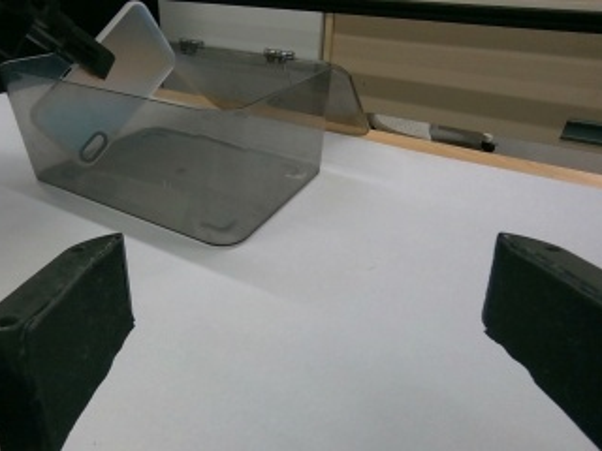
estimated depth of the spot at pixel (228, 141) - 24.2 centimetres
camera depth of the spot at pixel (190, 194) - 26.6 centimetres
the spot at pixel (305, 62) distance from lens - 36.6 centimetres
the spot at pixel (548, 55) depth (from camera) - 120.2 centimetres
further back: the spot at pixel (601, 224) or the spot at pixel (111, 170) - the spot at pixel (601, 224)
